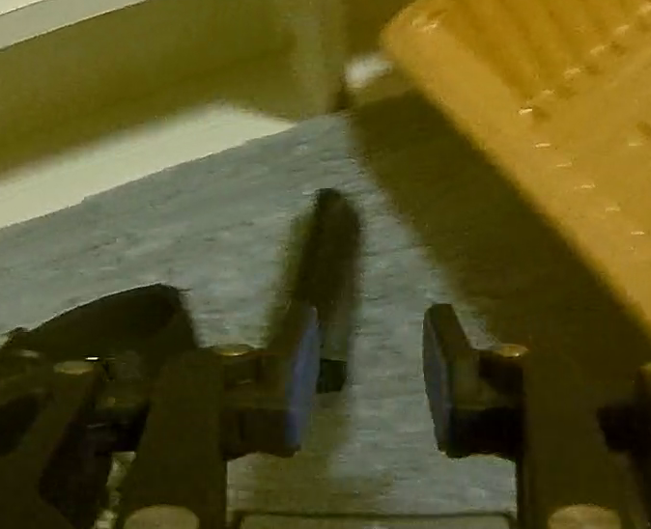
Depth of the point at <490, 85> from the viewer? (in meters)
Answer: About 0.270m
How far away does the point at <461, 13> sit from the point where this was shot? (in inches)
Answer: About 10.4in
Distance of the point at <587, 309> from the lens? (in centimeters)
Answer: About 21.5cm
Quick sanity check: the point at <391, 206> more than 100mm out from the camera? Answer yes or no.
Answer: Yes
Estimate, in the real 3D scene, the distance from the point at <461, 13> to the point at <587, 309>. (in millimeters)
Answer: About 126mm
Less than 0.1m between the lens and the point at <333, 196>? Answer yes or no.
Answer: No
